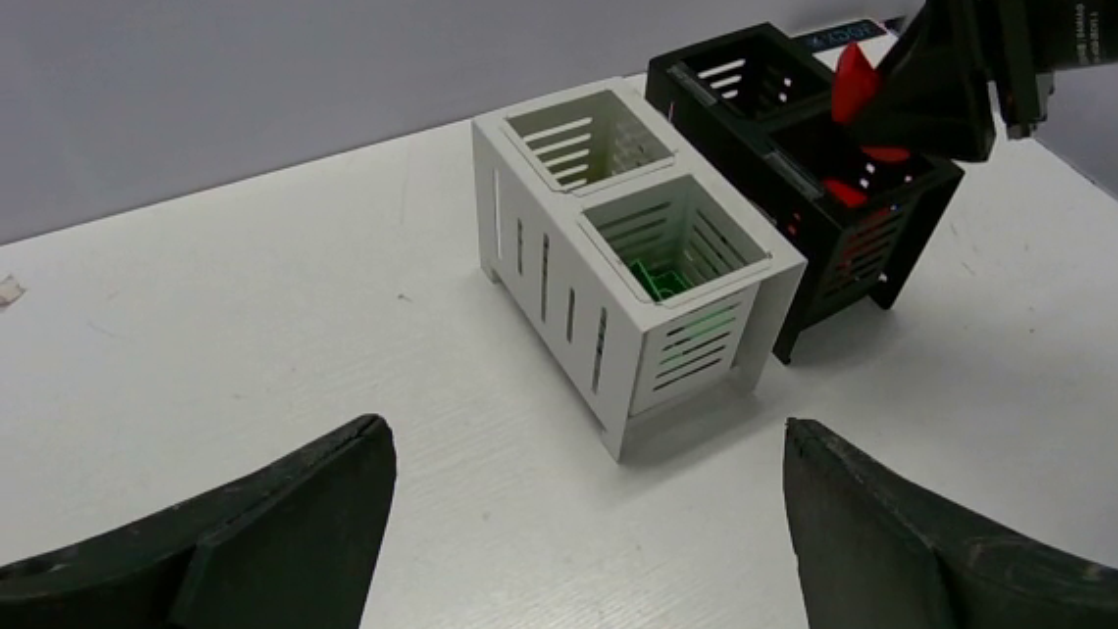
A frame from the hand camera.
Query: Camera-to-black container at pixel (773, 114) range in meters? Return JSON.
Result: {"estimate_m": 0.490}
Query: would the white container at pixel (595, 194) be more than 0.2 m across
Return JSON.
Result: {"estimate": false}
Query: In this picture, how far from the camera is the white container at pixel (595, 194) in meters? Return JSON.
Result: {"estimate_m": 0.428}
